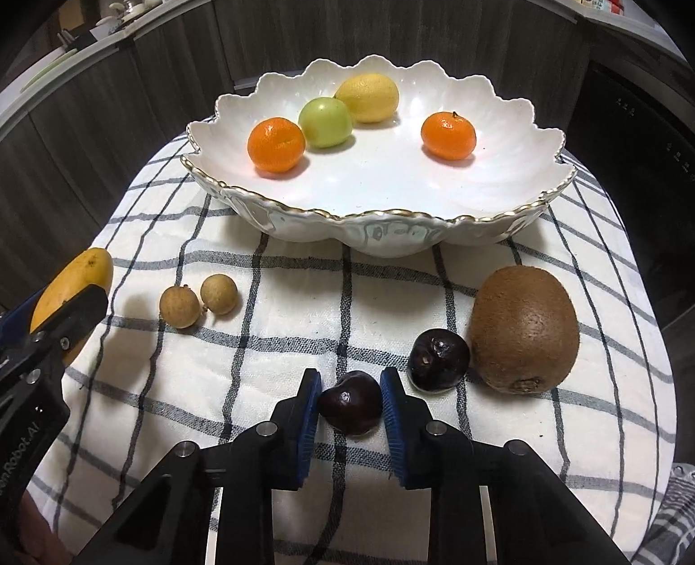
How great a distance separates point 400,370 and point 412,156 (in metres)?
0.177

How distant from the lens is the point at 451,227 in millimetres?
102

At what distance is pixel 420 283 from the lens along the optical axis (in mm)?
156

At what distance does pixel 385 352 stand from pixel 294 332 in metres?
0.049

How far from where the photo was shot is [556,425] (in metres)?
0.103

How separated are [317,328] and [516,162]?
0.646 ft

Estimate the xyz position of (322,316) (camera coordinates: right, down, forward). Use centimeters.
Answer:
(-1.3, 1.8, 14.8)

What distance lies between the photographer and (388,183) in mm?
198

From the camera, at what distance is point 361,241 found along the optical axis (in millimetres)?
114

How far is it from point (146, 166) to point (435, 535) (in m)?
0.429

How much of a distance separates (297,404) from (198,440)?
71 mm

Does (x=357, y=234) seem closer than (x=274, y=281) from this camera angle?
Yes

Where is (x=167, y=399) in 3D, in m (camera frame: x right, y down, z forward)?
(-0.102, 0.063, 0.121)

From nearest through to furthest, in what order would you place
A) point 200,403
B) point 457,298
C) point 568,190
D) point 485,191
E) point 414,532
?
point 414,532
point 200,403
point 457,298
point 485,191
point 568,190

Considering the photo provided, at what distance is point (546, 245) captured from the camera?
0.557ft

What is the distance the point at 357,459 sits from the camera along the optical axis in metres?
0.106

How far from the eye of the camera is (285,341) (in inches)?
5.52

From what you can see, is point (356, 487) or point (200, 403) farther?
point (200, 403)

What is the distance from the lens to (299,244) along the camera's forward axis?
17.6 centimetres

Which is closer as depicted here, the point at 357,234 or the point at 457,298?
the point at 357,234

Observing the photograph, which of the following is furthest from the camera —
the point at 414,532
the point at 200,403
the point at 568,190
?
the point at 568,190

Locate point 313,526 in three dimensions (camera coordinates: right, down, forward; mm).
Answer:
(-16, 108, 87)

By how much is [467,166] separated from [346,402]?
208 mm
